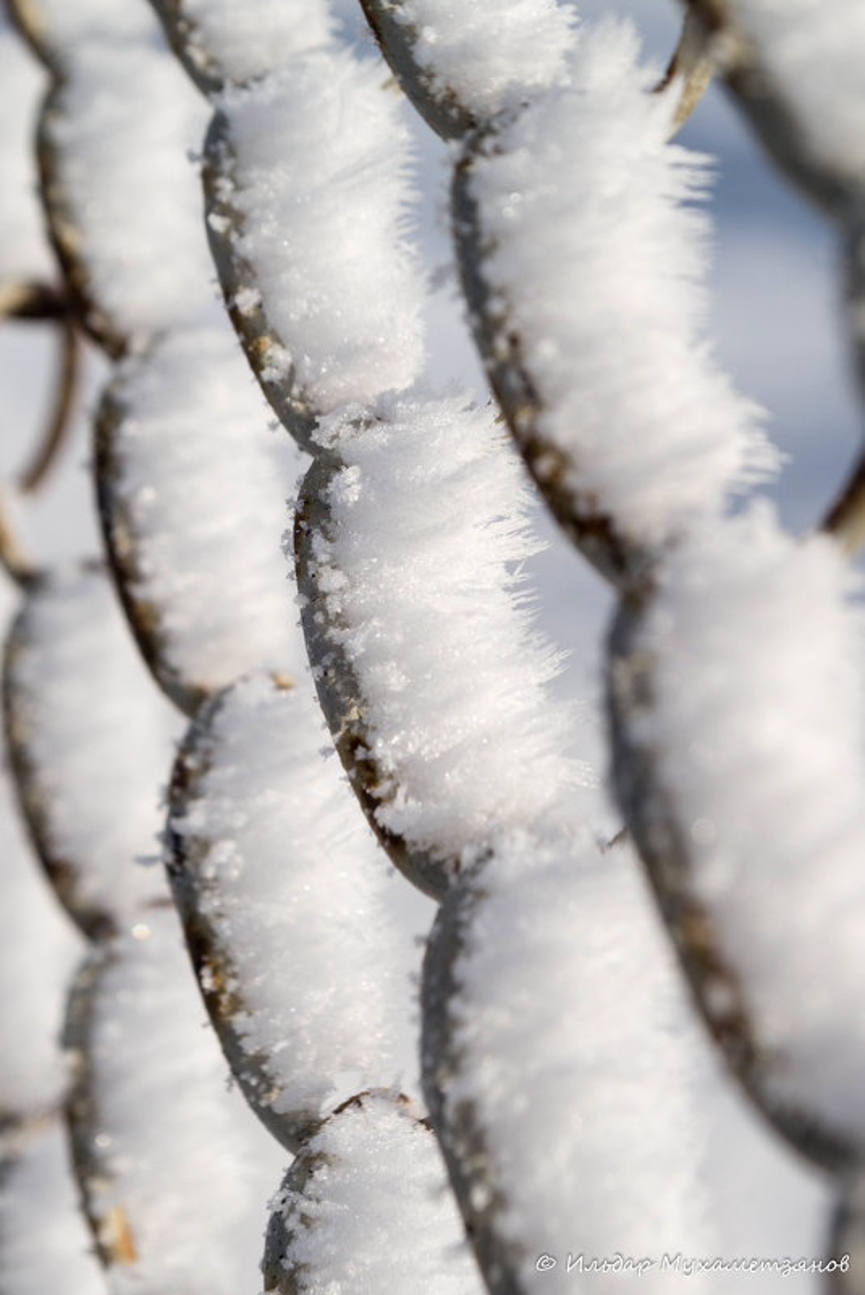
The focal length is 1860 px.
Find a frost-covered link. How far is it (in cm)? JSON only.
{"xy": [600, 309], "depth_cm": 19.0}
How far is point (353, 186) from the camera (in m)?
0.24
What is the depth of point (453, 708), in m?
0.23
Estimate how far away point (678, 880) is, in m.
0.17
